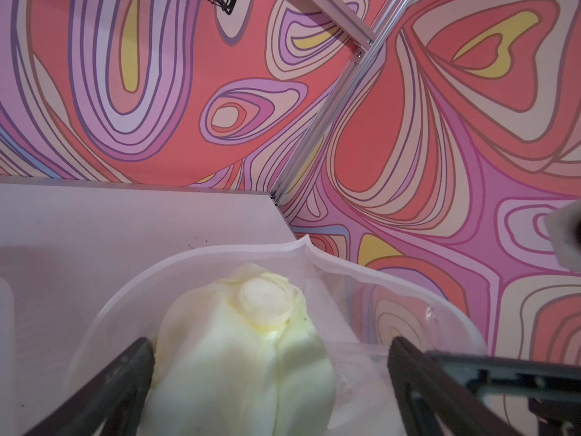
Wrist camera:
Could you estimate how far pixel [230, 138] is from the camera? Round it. 23 in
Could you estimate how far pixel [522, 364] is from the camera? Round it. 4 in
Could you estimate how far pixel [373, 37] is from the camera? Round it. 22 in
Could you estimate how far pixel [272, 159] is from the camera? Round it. 28 in
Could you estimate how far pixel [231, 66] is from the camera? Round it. 19 in
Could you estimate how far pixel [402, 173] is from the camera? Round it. 22 in
